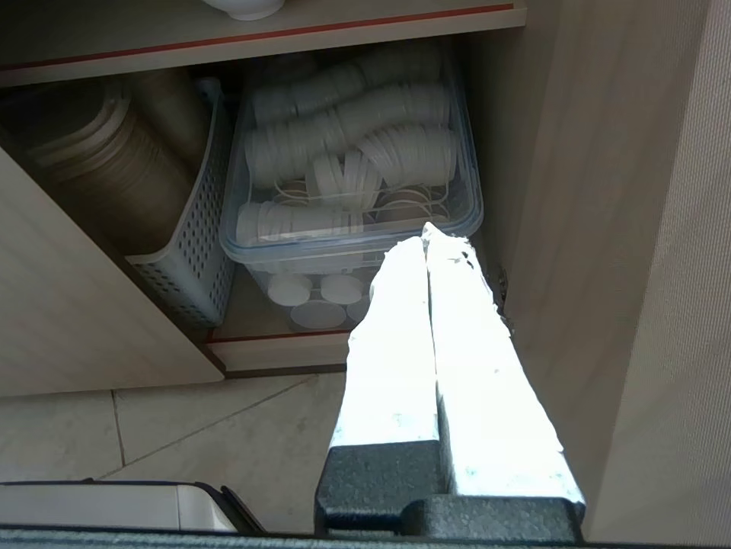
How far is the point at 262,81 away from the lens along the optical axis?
729mm

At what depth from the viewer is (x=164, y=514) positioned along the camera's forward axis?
0.459m

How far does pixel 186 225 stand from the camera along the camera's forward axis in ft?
2.105

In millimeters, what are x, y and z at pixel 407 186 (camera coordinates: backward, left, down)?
(-654, -56, -117)

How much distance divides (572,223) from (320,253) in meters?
0.298

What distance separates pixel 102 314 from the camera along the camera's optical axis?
580 millimetres

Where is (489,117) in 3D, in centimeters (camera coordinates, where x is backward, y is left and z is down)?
(-56.0, -14.2, -18.1)

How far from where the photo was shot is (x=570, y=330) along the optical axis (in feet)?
1.199

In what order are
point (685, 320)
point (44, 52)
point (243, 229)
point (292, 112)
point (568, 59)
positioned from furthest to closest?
point (292, 112) > point (243, 229) > point (44, 52) > point (568, 59) > point (685, 320)

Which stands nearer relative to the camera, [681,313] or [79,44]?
[681,313]

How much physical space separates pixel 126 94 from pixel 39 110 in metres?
0.092

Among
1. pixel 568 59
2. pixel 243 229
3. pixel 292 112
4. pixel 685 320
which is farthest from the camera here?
pixel 292 112

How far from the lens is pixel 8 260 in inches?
19.07

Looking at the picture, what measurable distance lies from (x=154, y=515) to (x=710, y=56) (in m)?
0.526

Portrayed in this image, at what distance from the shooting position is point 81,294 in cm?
53.9

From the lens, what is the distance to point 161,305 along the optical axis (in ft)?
1.904

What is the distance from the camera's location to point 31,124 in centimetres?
54.1

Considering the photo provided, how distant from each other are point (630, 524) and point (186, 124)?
2.249 ft

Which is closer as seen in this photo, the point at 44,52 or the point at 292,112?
the point at 44,52

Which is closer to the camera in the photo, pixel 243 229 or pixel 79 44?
pixel 79 44

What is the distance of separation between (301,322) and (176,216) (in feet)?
0.741

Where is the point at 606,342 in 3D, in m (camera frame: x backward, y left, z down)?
(-0.301, -0.151, 0.043)

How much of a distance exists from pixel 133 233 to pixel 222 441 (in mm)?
341
